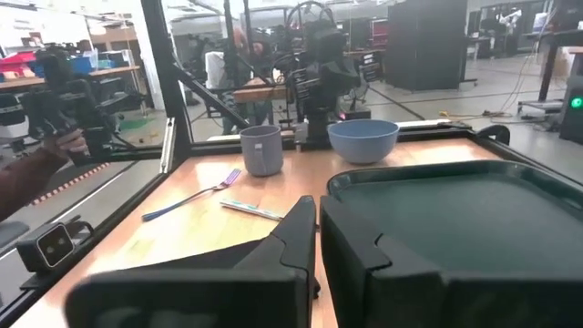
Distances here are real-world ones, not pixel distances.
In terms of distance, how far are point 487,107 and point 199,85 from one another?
4083mm

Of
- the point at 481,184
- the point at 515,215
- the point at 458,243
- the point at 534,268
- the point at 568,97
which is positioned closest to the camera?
the point at 534,268

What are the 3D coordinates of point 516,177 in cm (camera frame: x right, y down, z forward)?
(39.1, 2.6, 51.0)

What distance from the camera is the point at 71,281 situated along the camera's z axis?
359 millimetres

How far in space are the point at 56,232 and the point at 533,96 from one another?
498.8 centimetres

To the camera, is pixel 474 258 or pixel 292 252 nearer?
pixel 292 252

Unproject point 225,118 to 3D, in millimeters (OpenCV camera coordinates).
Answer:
(-166, -109, 754)

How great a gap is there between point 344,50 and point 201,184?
419 millimetres

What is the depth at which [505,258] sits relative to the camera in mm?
332

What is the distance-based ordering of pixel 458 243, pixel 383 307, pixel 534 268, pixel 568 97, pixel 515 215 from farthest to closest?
pixel 568 97
pixel 515 215
pixel 458 243
pixel 534 268
pixel 383 307

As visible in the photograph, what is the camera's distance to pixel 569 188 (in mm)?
422

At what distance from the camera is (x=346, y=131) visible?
0.698 m

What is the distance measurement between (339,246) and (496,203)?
1.532ft

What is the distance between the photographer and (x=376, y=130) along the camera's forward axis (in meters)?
0.680

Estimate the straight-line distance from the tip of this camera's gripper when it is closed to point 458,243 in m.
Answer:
0.332

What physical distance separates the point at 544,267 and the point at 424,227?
0.415 feet

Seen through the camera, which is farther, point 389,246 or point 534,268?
point 534,268

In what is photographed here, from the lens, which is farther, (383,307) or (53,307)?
(53,307)

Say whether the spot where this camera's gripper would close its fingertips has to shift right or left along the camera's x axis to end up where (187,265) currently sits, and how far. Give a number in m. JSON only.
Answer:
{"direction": "left", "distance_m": 0.139}

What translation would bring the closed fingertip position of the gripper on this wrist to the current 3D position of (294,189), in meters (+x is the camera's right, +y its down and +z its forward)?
(-0.004, 0.032, 0.443)

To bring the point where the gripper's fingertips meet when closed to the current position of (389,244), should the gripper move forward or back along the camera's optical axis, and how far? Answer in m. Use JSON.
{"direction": "back", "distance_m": 0.040}

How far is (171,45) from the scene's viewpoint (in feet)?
2.288

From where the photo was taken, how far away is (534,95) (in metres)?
3.862

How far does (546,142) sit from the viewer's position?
289.4 centimetres

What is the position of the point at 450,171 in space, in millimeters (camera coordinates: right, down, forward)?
(293, 18, 542)

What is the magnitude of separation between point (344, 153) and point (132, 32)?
4945 millimetres

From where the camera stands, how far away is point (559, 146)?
2.765 metres
